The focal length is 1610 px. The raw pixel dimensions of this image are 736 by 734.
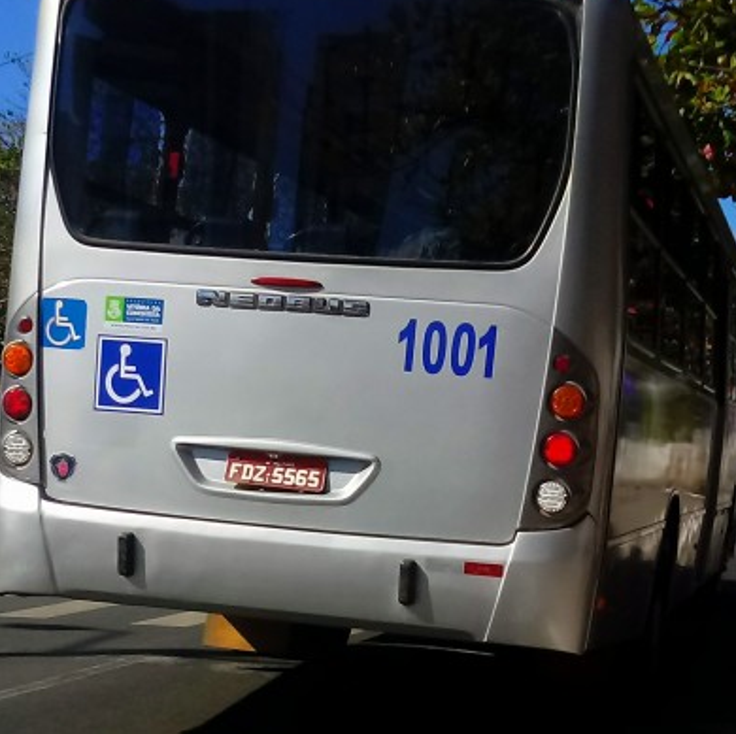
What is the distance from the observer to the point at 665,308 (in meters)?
8.30

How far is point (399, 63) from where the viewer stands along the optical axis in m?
6.63

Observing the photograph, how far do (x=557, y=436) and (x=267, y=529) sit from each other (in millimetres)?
1230

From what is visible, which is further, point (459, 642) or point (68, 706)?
point (68, 706)

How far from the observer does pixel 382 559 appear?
21.0 ft

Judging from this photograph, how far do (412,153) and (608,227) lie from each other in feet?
2.80

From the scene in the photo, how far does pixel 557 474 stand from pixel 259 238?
155 cm

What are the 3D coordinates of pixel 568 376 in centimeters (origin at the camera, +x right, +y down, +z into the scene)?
(80, 4, 638)

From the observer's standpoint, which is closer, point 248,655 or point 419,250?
point 419,250

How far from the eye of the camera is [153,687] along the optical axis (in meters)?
8.87

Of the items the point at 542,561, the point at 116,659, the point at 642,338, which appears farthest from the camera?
the point at 116,659

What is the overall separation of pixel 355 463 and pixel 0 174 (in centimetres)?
1877

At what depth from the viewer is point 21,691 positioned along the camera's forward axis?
340 inches

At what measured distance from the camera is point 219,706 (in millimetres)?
8306

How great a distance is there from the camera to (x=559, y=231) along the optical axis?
6419mm

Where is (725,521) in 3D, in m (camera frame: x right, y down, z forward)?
(3.35, 1.45, 15.14)

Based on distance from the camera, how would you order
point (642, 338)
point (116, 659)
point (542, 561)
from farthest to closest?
point (116, 659) → point (642, 338) → point (542, 561)

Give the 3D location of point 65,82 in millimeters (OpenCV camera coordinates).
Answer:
(-1319, -1240, 6993)

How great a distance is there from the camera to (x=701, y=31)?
11.8 metres

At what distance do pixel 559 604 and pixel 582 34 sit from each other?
230 cm

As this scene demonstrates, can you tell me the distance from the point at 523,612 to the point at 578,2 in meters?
2.47

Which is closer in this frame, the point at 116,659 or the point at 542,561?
the point at 542,561

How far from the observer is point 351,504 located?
256 inches
